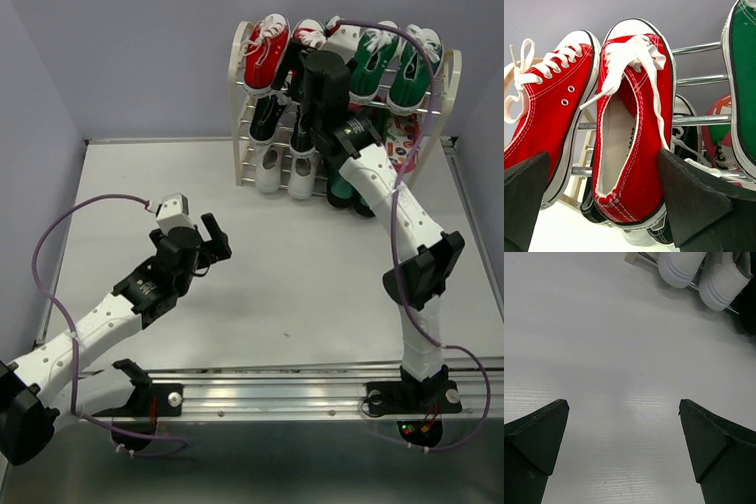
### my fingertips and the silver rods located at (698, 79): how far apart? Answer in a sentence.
The gap between the jaw tips and the silver rods located at (698, 79) is about 6.3 in.

